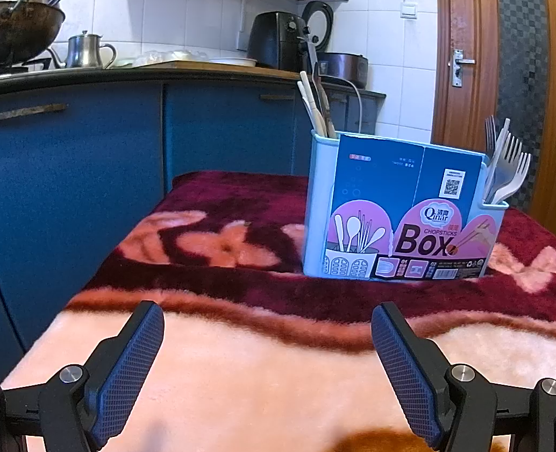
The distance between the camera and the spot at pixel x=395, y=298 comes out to 24 cm.
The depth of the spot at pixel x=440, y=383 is 7 cm.
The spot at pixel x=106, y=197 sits 54 cm from the camera.
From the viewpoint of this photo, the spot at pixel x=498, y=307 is 23 cm away.
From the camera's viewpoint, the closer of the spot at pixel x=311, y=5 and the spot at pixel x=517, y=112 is the spot at pixel x=517, y=112.
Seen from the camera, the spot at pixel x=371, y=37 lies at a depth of 142 cm.
